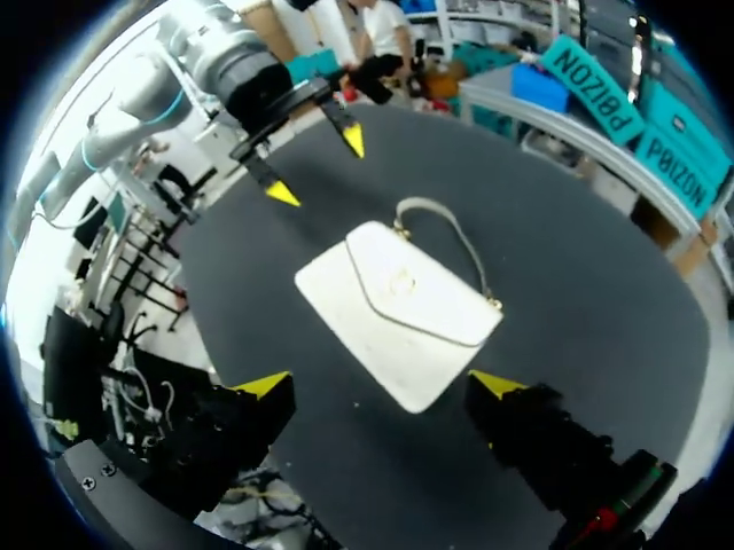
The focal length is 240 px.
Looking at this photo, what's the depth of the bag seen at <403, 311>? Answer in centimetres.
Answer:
23.0 centimetres
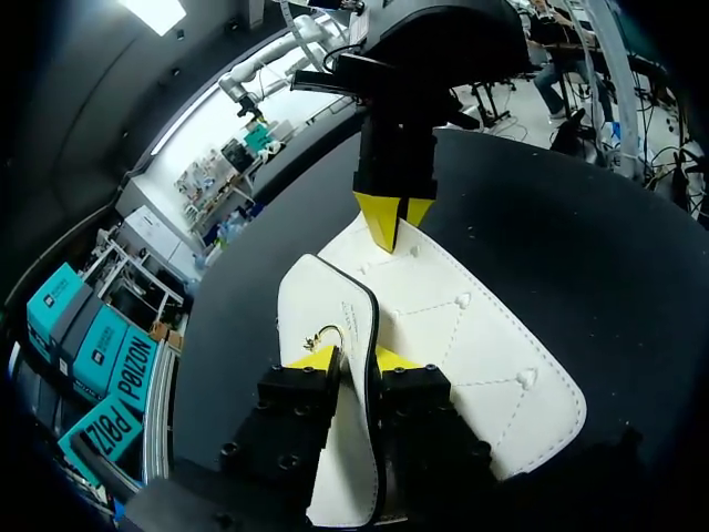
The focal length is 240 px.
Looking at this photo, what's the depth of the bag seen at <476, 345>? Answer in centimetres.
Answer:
9.0 centimetres
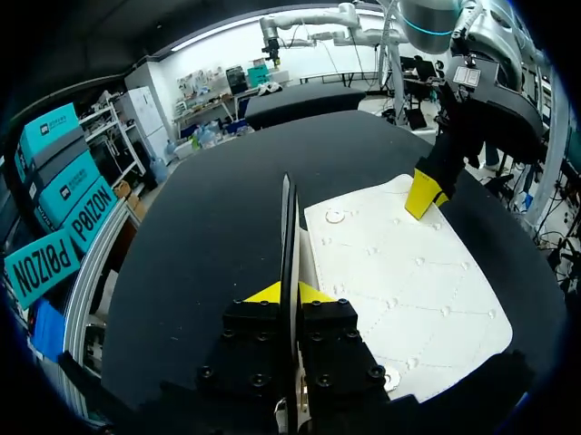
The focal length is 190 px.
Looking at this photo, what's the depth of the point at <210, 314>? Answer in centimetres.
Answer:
18.2 centimetres
